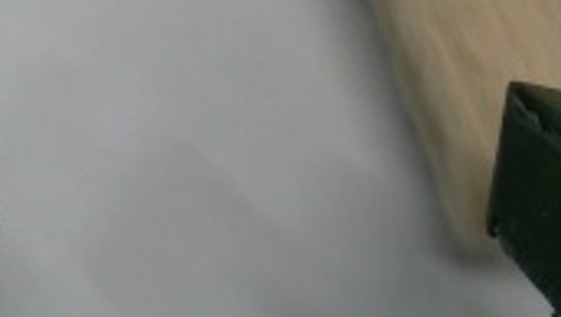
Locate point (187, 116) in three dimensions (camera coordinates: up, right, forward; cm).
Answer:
(0.8, -1.8, 13.3)

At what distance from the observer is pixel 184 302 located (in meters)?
0.12

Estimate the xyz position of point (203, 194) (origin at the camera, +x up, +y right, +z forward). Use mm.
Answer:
(-6, -14, 127)

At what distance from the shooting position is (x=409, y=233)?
0.419 feet

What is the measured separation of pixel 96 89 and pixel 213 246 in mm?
38

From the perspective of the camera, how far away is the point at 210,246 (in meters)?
0.12

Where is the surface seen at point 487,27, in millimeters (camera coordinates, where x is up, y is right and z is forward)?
(22, 34, 121)

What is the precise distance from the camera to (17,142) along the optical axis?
0.13 metres

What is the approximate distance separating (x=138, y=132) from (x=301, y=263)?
3.8 cm

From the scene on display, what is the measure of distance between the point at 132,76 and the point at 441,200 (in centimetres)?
6.1

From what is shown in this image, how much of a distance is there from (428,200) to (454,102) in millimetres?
21

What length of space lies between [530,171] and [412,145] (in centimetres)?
4.5

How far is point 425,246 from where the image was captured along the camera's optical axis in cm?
12.7

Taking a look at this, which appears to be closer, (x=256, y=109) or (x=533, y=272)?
(x=533, y=272)

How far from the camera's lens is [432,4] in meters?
0.12

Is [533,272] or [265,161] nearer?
[533,272]

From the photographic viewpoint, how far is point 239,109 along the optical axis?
5.27 inches

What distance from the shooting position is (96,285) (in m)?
0.12

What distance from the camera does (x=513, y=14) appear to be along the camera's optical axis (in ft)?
0.40
